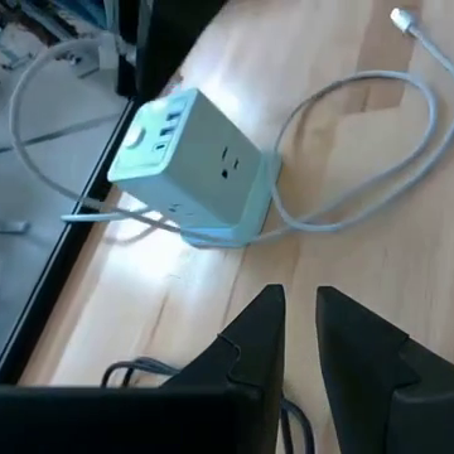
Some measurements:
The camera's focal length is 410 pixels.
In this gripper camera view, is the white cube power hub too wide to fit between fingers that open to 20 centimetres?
No

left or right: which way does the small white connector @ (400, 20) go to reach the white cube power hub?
Left

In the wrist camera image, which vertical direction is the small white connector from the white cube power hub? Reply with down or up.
Up

